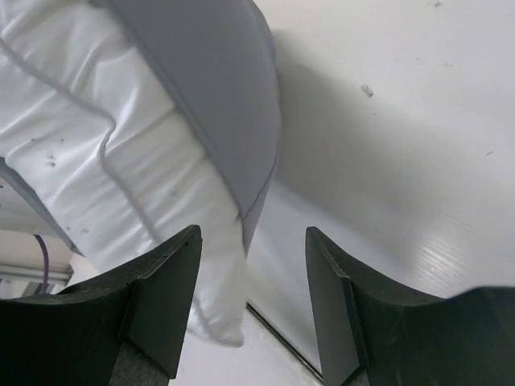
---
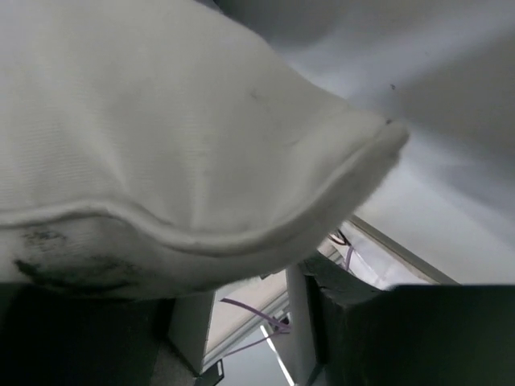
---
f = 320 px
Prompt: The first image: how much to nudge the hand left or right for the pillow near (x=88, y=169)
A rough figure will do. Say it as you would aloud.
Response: Left eight centimetres.

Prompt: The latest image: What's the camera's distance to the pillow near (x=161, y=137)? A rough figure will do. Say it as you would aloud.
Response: Six centimetres.

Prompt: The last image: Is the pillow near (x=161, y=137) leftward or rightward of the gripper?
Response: Left.

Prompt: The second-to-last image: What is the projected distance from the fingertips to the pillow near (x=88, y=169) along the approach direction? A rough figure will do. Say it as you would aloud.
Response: Three centimetres.

